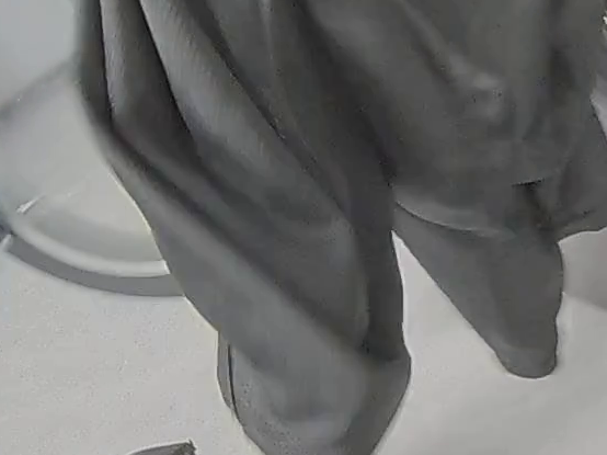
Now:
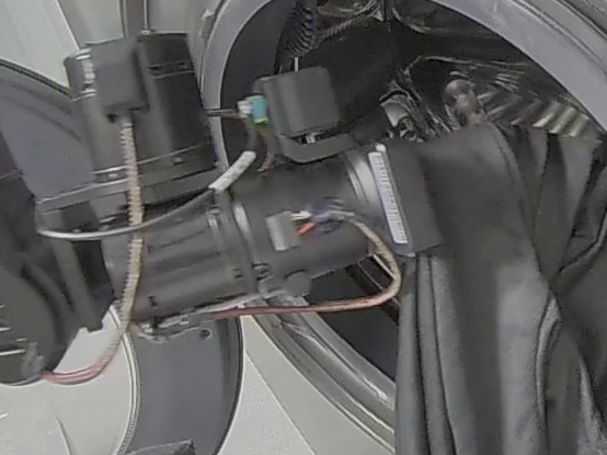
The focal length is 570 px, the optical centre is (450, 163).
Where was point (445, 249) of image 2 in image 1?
moved
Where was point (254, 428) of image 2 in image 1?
hidden
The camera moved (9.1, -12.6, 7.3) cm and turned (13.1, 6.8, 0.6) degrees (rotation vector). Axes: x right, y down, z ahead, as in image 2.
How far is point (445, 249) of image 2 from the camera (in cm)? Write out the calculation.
In image 1: it moved, so can't triangulate
Estimated depth ≈ 25.8 cm
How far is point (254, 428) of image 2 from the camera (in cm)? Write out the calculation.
In image 1: hidden, so can't triangulate
Estimated depth ≈ 84.0 cm
